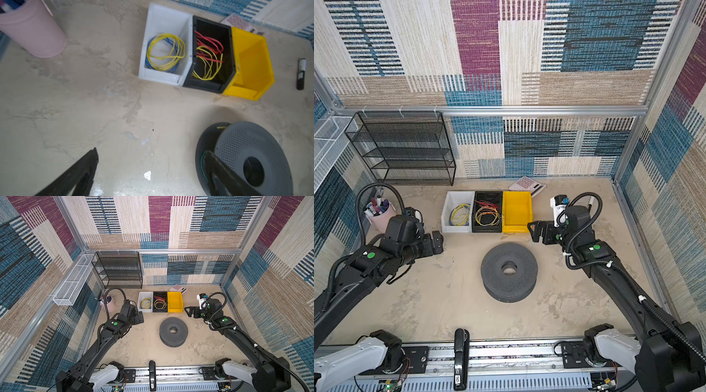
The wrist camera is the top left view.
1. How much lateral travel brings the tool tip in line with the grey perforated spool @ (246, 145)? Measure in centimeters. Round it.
Lining my fingers up with the grey perforated spool @ (246, 145) takes a sideways move of 22 centimeters right.
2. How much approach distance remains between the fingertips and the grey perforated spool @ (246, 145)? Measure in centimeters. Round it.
Projected onto the approach axis, the distance from the fingertips to the grey perforated spool @ (246, 145) comes to 11 centimeters.
